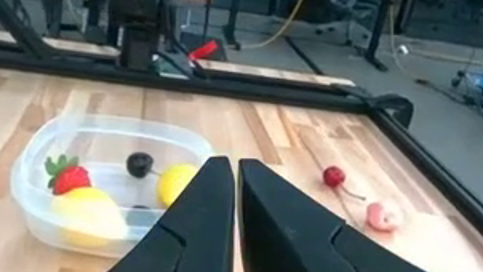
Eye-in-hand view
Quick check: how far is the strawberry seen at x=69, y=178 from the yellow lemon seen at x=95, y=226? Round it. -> 6 cm
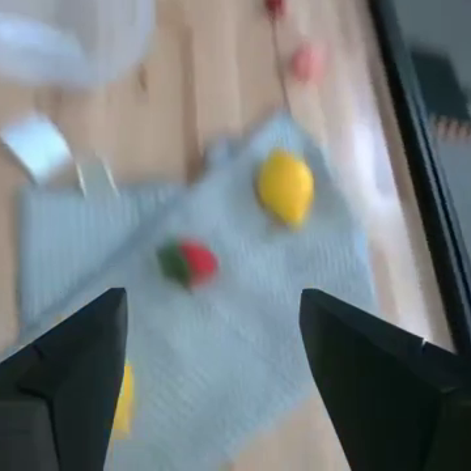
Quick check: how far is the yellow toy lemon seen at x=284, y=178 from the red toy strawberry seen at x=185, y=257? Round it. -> 10 cm
